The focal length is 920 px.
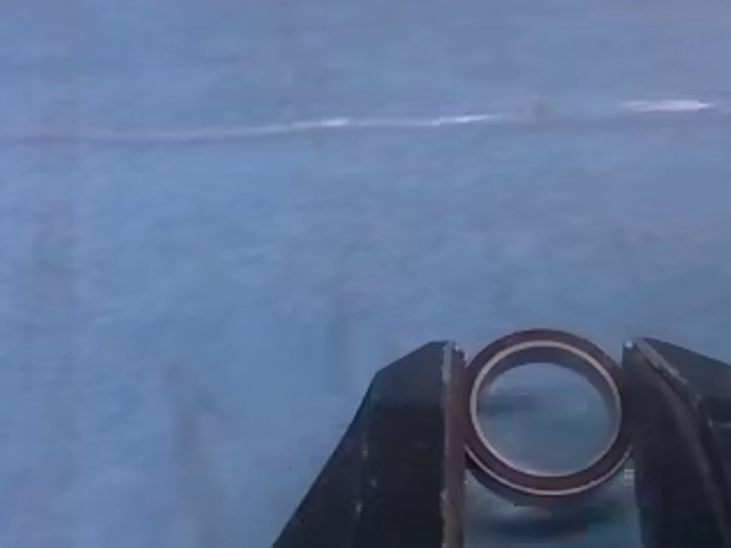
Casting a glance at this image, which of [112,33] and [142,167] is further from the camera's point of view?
[112,33]

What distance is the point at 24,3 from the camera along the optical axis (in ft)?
0.590

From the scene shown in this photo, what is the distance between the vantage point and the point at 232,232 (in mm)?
137

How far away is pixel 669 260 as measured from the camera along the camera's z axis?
0.433 feet

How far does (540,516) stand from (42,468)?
0.191 feet

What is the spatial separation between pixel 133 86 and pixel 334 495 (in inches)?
4.27

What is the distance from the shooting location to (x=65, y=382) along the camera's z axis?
11.8 centimetres

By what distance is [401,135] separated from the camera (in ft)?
0.500

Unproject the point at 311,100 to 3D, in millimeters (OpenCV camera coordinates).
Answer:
(-9, -30, 159)

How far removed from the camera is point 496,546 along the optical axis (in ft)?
0.327

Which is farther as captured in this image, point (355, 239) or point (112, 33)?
point (112, 33)

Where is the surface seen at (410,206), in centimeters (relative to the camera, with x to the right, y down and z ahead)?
(0.7, -1.0, 14.0)

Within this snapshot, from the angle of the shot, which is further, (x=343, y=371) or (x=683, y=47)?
(x=683, y=47)

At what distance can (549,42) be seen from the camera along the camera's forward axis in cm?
17.2

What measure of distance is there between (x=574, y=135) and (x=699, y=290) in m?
0.038

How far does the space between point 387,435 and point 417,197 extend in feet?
0.223

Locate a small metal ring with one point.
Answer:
(542, 415)

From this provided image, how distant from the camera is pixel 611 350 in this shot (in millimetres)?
119
